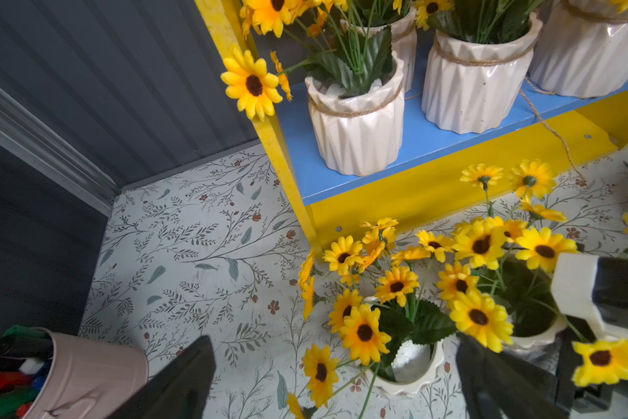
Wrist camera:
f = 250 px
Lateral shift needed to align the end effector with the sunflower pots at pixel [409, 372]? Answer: Right by 0.07 meters
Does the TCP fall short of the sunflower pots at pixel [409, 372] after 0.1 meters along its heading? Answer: No
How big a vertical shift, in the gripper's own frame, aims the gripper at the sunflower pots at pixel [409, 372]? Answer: Down by 0.14 meters
